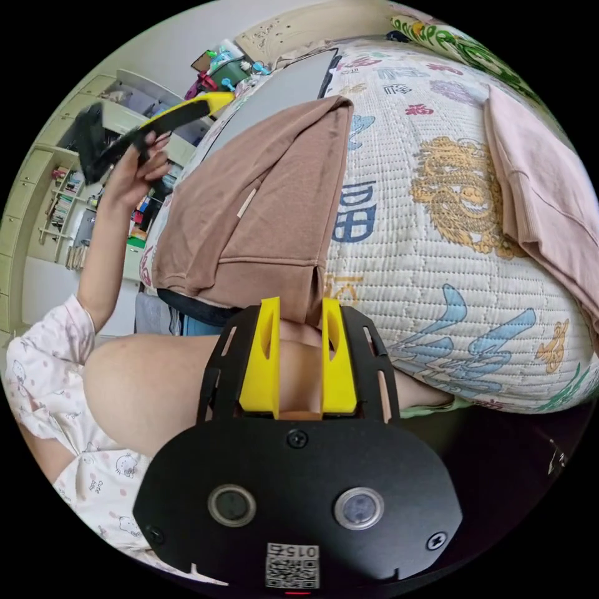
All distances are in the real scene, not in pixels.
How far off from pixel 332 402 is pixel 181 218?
55.1cm

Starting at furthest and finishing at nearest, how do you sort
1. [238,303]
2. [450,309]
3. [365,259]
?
[238,303] → [365,259] → [450,309]

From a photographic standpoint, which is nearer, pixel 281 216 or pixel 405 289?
pixel 405 289

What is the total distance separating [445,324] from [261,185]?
13.29 inches

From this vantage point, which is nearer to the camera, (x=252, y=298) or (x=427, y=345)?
(x=427, y=345)

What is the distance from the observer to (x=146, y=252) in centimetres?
70.8

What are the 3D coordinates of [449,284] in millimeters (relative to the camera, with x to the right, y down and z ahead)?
(148, -19, 138)

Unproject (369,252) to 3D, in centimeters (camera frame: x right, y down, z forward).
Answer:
(7.9, -5.9, 19.0)

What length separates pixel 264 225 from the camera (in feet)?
0.814

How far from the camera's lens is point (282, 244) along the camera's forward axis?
229 mm

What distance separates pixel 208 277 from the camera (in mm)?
295

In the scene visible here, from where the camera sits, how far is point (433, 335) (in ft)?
0.504

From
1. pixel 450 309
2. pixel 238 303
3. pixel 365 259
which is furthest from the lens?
pixel 238 303

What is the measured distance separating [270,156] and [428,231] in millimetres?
290

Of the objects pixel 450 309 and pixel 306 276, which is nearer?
pixel 450 309

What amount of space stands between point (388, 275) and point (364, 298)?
0.038 metres

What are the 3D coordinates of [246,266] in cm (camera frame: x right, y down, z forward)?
(-8.3, -5.7, 25.8)

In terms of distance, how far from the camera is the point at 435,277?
14.7 centimetres

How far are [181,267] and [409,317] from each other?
1.461 ft

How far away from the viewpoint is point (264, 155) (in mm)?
256

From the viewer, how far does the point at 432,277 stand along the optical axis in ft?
0.486

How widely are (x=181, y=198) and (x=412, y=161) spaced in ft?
2.098

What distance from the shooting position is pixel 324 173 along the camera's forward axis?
0.219 metres
